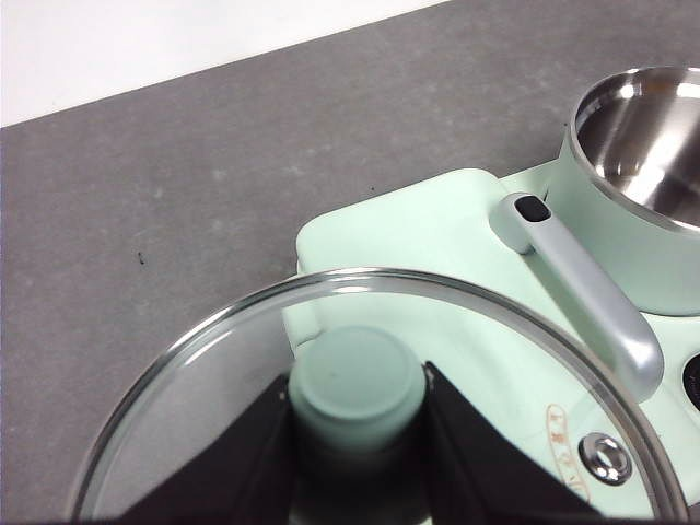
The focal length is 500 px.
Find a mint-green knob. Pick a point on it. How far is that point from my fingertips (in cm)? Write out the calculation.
Where the fingertips would meet: pixel (362, 382), depth ≈ 12.3 cm
Mint-green knob: pixel (358, 380), depth ≈ 10.4 cm
Forward = object depth - fingertip depth = 10.4 - 12.3 = -1.9 cm
Right of the fingertips ≈ -0.1 cm
Down from the fingertips ≈ -0.5 cm
Distance = sqrt(forward^2 + right^2 + down^2) = sqrt((-1.9)^2 + (-0.1)^2 + (-0.5)^2) = 2.0 cm
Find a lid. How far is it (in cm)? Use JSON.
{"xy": [540, 387], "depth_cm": 15.3}
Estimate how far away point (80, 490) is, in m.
0.132
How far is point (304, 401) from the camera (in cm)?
10.1
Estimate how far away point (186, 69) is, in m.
0.635
